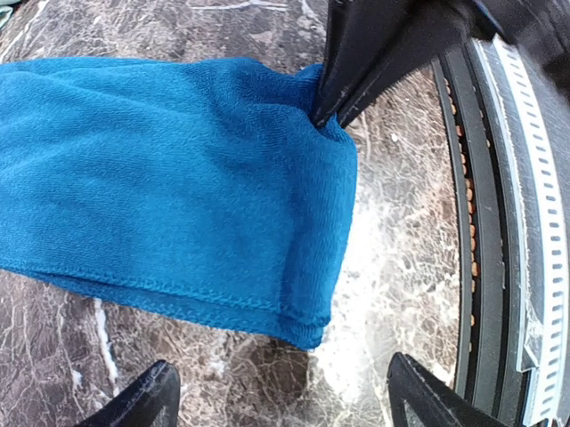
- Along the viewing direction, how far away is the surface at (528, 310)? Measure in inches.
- Around 6.1 inches
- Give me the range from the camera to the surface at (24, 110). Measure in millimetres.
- Around 136 millimetres
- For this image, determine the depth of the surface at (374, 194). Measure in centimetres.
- Around 16.3 centimetres
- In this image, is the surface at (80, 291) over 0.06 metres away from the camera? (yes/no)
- Yes
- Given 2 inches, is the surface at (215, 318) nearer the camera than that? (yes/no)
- No
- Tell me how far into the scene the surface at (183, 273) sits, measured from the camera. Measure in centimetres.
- Around 13.8 centimetres
